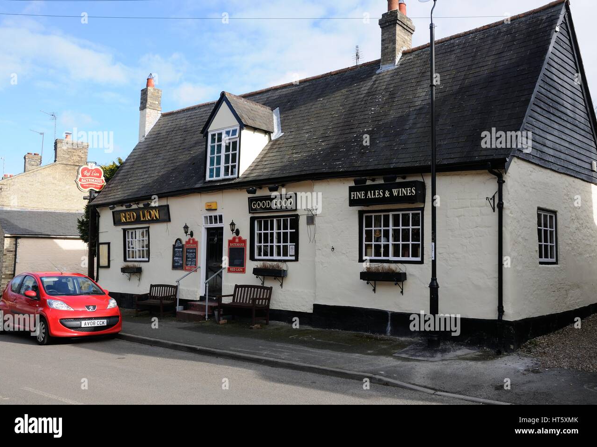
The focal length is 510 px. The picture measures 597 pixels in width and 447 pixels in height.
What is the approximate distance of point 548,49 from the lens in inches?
446

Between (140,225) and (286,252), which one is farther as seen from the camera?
(140,225)

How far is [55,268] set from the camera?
27.3m

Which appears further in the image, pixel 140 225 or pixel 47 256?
pixel 47 256

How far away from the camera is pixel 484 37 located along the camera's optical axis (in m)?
13.2

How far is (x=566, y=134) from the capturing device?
12.4m

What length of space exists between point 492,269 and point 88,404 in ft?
24.6

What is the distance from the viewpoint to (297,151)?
14.0m

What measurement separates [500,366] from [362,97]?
27.8 feet

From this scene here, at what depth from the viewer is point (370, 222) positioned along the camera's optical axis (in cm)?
1193

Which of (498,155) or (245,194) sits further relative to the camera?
(245,194)

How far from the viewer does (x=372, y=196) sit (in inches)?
447

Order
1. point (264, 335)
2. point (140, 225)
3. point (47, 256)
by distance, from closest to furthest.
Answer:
point (264, 335) → point (140, 225) → point (47, 256)

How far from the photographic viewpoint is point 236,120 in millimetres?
15141

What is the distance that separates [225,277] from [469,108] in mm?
8021

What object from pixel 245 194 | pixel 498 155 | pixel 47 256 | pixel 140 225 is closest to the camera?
pixel 498 155

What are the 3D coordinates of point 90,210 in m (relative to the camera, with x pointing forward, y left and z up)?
(19.59, 8.01, 0.51)

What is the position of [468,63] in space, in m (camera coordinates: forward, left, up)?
(12.70, -4.23, 4.00)

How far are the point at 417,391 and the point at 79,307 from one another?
758 cm

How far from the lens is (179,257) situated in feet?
53.3

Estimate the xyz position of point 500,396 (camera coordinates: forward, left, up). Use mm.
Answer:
(7016, -2775, -2381)

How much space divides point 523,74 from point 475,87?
1057mm

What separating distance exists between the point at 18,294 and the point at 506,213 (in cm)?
1110
